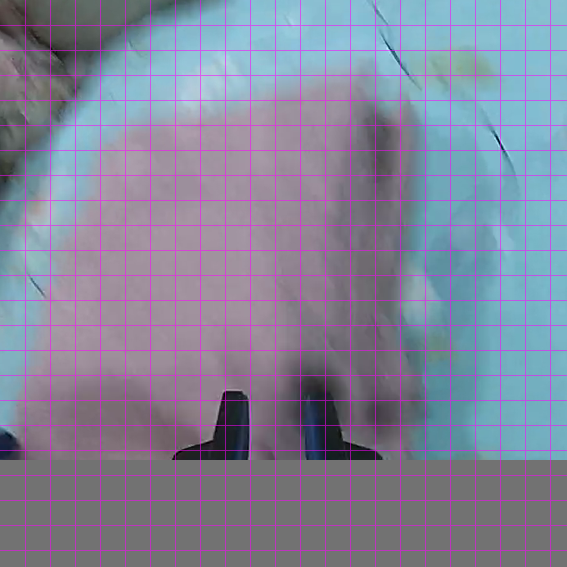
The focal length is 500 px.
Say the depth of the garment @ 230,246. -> 0.237 m.
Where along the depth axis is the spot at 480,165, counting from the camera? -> 0.259 m.
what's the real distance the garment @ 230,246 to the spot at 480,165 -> 0.141 m.
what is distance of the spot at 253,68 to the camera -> 0.425 m.
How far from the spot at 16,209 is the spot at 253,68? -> 0.370 m.
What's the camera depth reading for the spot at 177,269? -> 0.248 m.
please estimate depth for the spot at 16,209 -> 0.583 m.
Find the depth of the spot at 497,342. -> 0.195 m.
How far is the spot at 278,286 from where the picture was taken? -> 0.207 m.
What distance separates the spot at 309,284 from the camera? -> 0.201 m.
